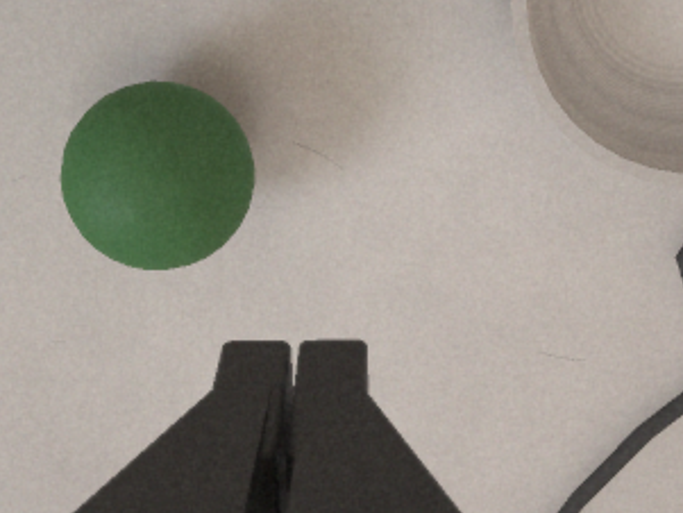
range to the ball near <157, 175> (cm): 18.3
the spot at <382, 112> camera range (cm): 21.5
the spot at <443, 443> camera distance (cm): 25.9
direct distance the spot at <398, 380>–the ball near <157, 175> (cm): 9.6
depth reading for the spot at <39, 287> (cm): 24.0
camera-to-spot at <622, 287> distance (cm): 23.5
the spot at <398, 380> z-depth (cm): 25.0
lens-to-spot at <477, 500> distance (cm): 26.8
